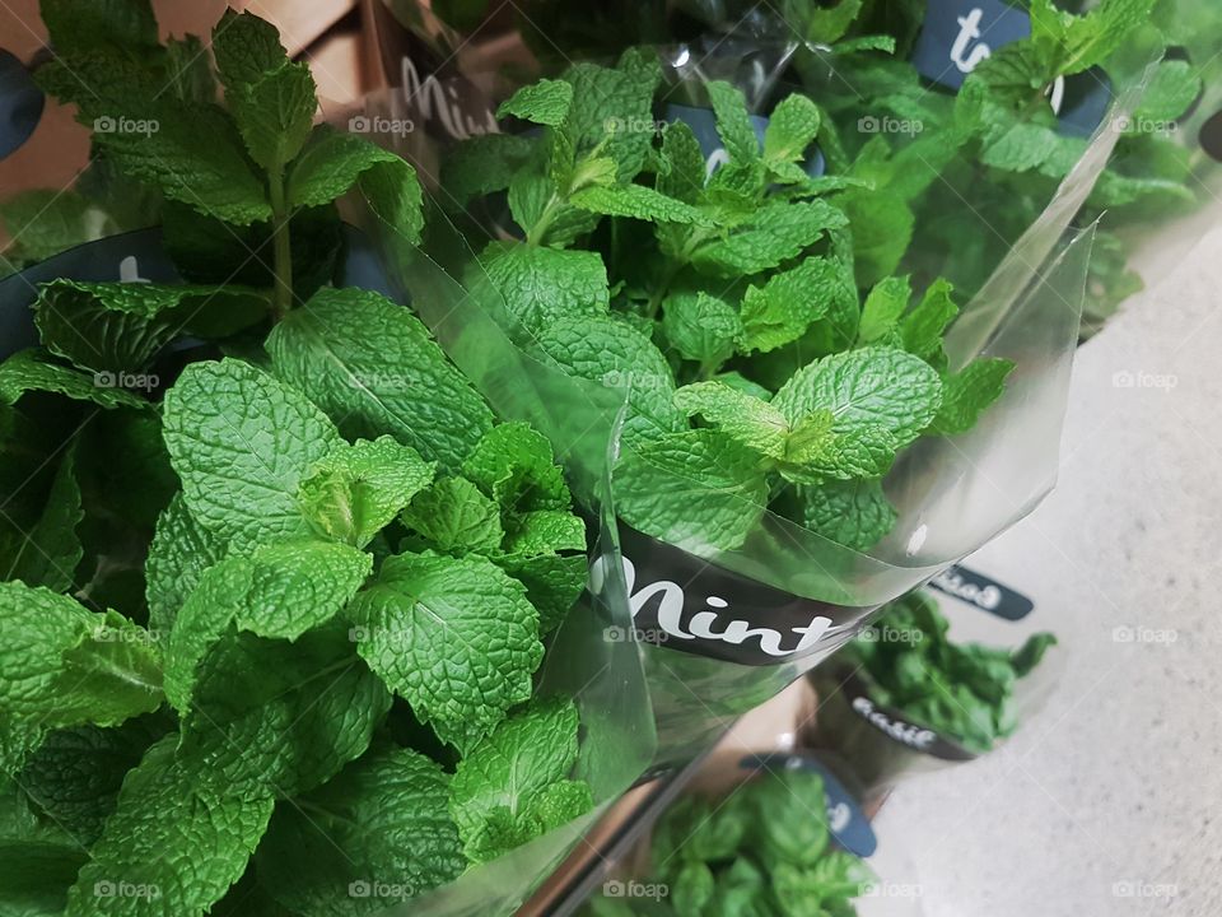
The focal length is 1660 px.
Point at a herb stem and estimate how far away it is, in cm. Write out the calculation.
Position in the image: (280, 247)
Opposite edges: (276, 168), (283, 317)
Size in the image = √((283 − 276)² + (317 − 168)²) = 149 px
Real size ≈ 4.1 cm
Depth = focal length × real size ÷ size in the image = 1660 × 4.1 ÷ 149 = 45.7 cm
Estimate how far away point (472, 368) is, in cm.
43.9
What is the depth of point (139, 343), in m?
0.447
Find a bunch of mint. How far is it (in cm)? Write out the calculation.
Position in the image: (718, 306)
Opposite edges: (504, 103), (894, 512)
Size in the image = √((894 − 504)² + (512 − 103)²) = 565 px
Real size ≈ 16.4 cm
Depth = focal length × real size ÷ size in the image = 1660 × 16.4 ÷ 565 = 48.2 cm
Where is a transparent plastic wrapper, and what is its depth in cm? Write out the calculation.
Position in the image: (786, 558)
Opposite edges: (569, 469), (1059, 431)
Size in the image = √((1059 − 569)² + (469 − 431)²) = 491 px
Real size ≈ 14.7 cm
Depth = focal length × real size ÷ size in the image = 1660 × 14.7 ÷ 491 = 49.7 cm
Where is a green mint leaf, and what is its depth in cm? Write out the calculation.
Position in the image: (134, 320)
Opposite edges: (40, 327), (266, 307)
Size in the image = √((266 − 40)² + (327 − 307)²) = 227 px
Real size ≈ 6.0 cm
Depth = focal length × real size ÷ size in the image = 1660 × 6.0 ÷ 227 = 43.9 cm
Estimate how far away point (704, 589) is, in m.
0.459
